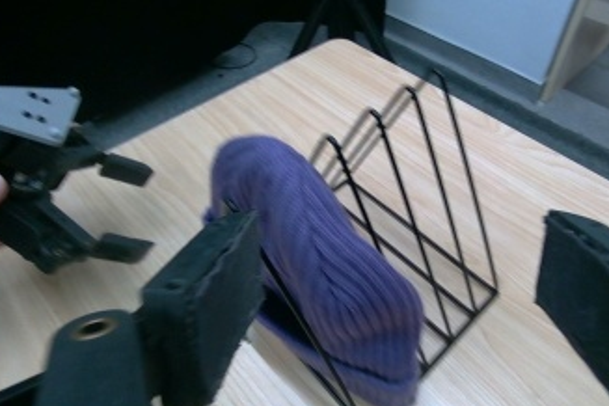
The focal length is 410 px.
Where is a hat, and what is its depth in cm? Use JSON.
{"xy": [315, 256], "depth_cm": 19.4}
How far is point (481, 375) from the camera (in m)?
0.310
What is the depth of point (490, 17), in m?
1.403
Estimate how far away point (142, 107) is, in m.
1.487
